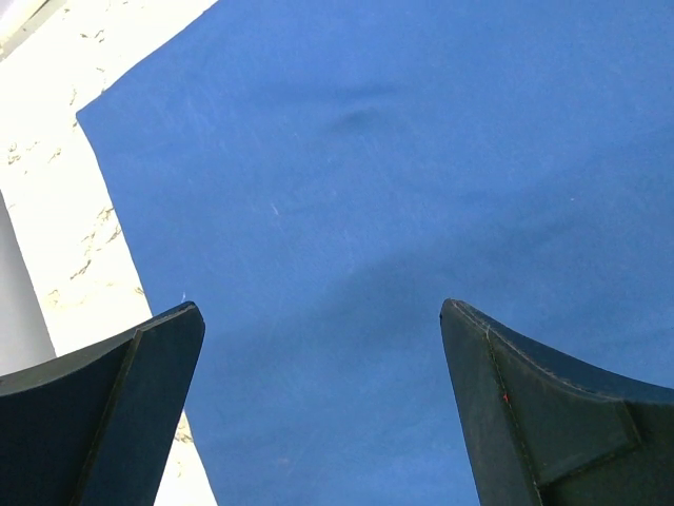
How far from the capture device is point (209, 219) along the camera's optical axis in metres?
0.300

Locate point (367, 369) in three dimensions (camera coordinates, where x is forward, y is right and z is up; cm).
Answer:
(26.0, 1.6, -7.0)

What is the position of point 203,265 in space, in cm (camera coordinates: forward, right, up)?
(30.2, -10.1, -0.5)

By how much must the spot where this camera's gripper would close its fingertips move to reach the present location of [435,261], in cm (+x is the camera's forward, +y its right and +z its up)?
(9.5, 6.3, 1.7)

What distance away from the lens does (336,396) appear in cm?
26.8

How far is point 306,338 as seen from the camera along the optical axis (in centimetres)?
27.5

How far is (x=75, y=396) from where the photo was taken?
0.077 m

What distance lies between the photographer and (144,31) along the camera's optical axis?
1.042 feet

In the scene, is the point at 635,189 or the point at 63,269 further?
the point at 63,269

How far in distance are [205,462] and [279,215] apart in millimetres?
194

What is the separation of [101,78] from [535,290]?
0.363 metres

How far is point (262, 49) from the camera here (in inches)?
11.04

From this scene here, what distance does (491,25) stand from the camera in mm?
230

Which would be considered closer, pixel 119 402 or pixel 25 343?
pixel 119 402

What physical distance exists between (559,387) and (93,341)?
377 mm

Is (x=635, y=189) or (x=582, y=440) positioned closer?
(x=582, y=440)

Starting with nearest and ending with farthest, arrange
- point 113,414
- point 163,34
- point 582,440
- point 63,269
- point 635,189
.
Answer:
point 582,440 → point 113,414 → point 635,189 → point 163,34 → point 63,269

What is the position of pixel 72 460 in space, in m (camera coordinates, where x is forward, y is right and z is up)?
(0.076, -0.050, -0.037)

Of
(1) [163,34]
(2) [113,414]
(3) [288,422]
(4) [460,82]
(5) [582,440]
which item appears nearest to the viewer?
(5) [582,440]

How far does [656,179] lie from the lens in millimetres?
204

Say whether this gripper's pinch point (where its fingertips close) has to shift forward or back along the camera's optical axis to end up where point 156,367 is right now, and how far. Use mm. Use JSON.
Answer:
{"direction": "back", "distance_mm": 38}

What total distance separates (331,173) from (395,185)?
43 mm

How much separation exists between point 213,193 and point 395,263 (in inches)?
5.60

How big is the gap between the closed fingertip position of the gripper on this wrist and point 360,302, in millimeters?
114

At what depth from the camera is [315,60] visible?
0.875 ft

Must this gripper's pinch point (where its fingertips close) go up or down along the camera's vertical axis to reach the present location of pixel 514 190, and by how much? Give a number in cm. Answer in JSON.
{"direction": "up", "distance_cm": 5.6}

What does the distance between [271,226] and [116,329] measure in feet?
0.559
